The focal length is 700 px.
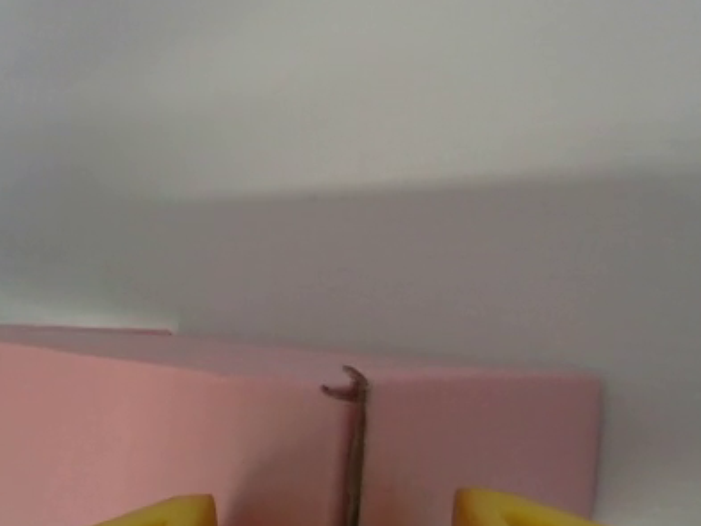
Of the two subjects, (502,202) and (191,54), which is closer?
(502,202)

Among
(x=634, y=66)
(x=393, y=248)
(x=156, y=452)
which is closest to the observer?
(x=156, y=452)

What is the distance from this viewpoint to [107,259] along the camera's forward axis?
29.6 centimetres

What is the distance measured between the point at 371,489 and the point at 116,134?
26.1 centimetres

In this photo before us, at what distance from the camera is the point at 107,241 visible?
0.981 feet

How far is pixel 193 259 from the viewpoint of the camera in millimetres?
265

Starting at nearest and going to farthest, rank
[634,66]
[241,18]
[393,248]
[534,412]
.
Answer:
[534,412]
[634,66]
[393,248]
[241,18]

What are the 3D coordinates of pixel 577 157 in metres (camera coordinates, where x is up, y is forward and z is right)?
(0.028, 0.187, 0.060)

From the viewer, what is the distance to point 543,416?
13.9cm

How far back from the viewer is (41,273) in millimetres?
324

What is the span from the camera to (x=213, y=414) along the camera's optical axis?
0.100 m

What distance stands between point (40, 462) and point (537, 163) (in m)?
0.143

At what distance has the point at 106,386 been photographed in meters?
0.116

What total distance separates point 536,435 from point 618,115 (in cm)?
9.3

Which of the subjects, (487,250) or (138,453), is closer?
(138,453)

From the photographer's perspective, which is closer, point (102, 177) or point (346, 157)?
point (346, 157)

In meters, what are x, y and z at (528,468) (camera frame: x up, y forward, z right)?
(-0.039, 0.132, 0.034)

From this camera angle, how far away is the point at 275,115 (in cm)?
25.6

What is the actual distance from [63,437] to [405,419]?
0.209ft

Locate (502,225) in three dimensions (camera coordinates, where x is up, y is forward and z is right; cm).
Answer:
(1.0, 19.5, 4.2)

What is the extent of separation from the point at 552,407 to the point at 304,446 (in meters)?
0.071

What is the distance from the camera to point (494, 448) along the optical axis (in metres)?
0.120

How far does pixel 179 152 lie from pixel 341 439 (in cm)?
21.9
